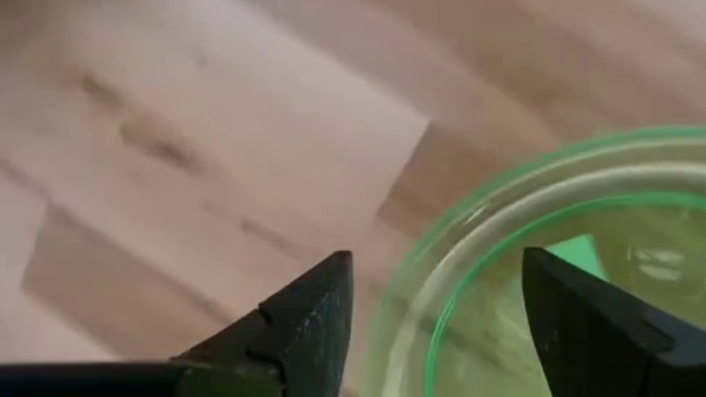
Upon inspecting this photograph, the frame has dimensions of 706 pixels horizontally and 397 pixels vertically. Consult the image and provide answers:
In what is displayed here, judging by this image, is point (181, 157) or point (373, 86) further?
point (181, 157)

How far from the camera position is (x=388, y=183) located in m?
0.14

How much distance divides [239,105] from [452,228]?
0.263 feet

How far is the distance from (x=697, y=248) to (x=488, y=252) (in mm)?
59

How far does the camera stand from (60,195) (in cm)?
18.1

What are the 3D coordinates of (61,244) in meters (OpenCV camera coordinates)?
(-0.114, 0.018, 0.186)

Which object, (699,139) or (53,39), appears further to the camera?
(53,39)

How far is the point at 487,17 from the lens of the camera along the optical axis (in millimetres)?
123

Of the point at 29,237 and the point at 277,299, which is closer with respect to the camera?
the point at 277,299

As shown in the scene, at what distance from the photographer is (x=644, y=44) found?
0.367ft

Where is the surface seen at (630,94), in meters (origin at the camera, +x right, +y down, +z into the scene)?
(0.077, -0.029, 0.115)

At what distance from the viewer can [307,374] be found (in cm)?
7.1

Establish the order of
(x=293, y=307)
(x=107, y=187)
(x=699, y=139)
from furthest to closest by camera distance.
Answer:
(x=107, y=187), (x=699, y=139), (x=293, y=307)

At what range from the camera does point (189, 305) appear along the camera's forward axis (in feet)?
0.57

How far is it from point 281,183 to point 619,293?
107 mm

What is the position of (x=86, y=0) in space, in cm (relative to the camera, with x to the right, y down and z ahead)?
(-9.0, -6.7, 15.9)

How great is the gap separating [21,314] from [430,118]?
0.19 meters

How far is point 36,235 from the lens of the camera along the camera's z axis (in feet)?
0.62

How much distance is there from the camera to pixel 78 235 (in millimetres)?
182

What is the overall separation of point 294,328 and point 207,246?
0.11 meters

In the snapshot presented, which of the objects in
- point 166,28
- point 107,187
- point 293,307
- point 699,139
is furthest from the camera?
point 107,187

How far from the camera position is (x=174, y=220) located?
16.8cm

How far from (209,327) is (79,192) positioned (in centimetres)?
7.0
